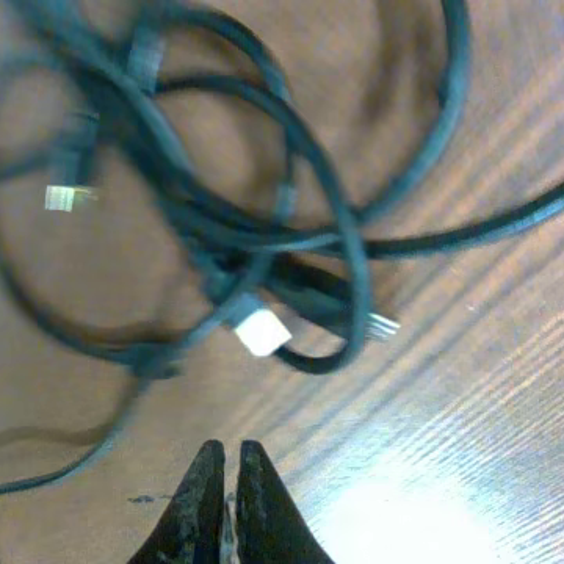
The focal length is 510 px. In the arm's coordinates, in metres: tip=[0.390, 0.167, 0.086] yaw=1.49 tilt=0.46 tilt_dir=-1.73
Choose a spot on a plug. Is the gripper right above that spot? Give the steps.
Plug: at (306, 287)
Spot straight below the gripper: (348, 300)
Gap right in the image: about -0.016 m
Gap up in the image: about 0.000 m
Image right, in the arm's axes = (cos(yaw), sin(yaw)) = (cos(1.49), sin(1.49)) = (0.081, 0.997)
Image up, in the arm's axes = (-sin(yaw), cos(yaw)) = (-0.997, 0.081)
Move = gap right * image right + gap up * image up = -0.016 * (0.081, 0.997) + 0.000 * (-0.997, 0.081) = (-0.001, -0.016) m
Goal = tip + move = (0.390, 0.167) + (-0.001, -0.016) = (0.389, 0.151) m
Length of the move = sqrt((-0.001)^2 + (-0.016)^2) = 0.016 m
Lined up (within 0.02 m)? 0.016 < 0.02, so yes
